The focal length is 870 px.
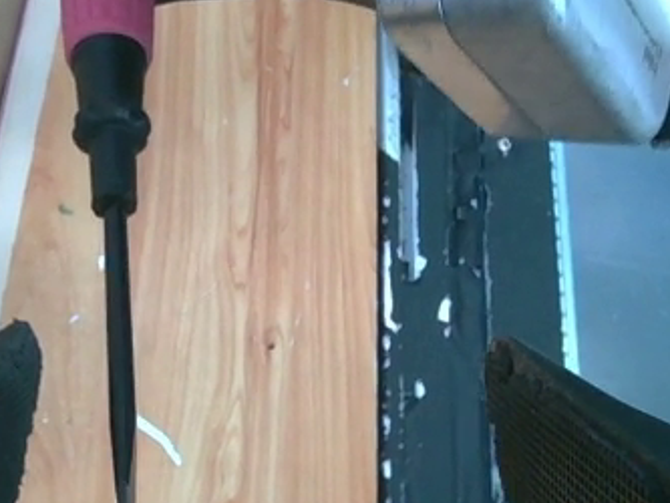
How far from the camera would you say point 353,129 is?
436 millimetres

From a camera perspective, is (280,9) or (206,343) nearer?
(206,343)

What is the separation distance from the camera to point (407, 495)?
40.4 centimetres

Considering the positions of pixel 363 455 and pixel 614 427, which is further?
pixel 363 455

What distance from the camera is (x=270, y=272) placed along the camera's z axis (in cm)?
39.0

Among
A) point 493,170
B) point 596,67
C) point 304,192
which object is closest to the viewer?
point 596,67

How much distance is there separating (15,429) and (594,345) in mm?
412

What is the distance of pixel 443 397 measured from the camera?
42.9 centimetres

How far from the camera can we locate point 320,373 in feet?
1.289

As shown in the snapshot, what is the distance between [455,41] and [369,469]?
12.57 inches

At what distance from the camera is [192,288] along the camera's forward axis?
0.366 m

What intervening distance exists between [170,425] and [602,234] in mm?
294

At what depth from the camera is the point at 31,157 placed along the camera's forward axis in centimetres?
33.8

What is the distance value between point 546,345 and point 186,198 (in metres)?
0.215

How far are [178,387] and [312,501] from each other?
0.079 meters

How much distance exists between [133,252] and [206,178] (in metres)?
0.050

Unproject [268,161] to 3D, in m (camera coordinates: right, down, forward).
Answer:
(-0.032, -0.042, 0.403)

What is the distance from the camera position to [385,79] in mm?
456

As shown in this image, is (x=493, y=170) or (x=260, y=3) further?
(x=493, y=170)

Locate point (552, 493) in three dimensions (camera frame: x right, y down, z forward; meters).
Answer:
(0.028, 0.031, 0.115)

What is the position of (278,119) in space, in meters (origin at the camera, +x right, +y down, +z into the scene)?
(-0.028, -0.063, 0.411)

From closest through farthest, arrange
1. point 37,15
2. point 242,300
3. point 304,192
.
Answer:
point 37,15, point 242,300, point 304,192

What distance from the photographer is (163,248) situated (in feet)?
1.188
